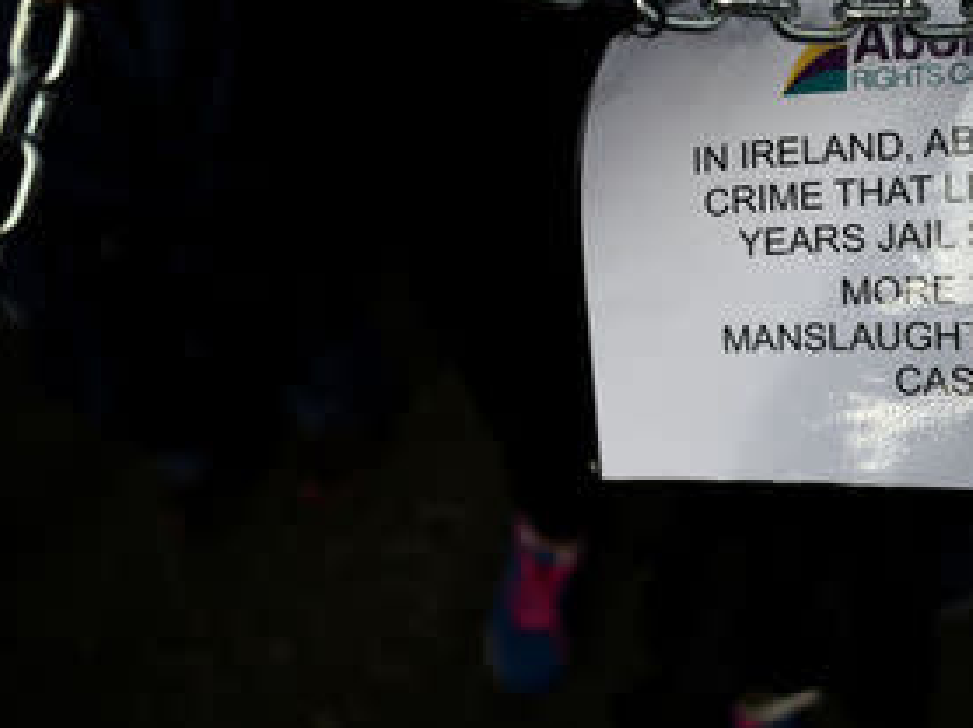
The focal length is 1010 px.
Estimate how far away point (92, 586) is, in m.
1.005
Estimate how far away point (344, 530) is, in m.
1.015
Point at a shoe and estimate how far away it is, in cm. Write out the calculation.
Position in the image: (530, 614)
Edges: (523, 691), (537, 533)
Apparent size = sqrt((537 - 523)**2 + (691 - 533)**2) = 159 px
Actual size ~ 14.1 cm
Depth = focal length * actual size / apparent size = 1010 * 14.1 / 159 = 89.6 cm
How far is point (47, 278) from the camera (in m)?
0.782
